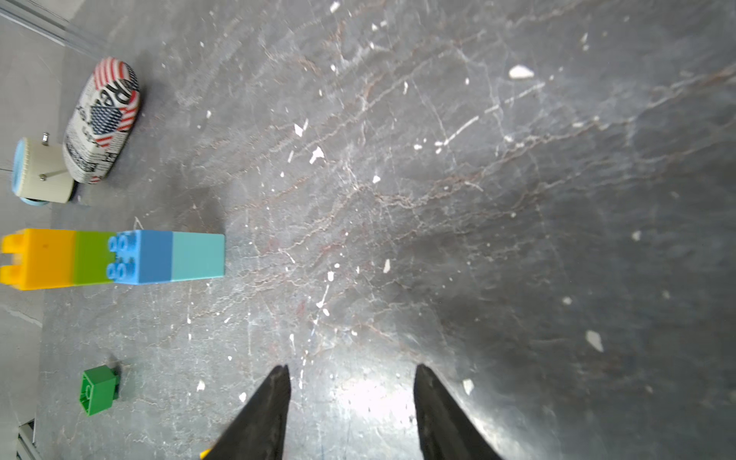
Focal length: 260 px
Query: Is the yellow brick at [50, 254] farther than 40 cm from the gripper's fingertips by straight-line distance?
A: No
B: Yes
Result: A
Query: Gripper stays still; the small green square brick at [93, 256] moves. Left or right in the image to align?
A: right
B: left
Result: A
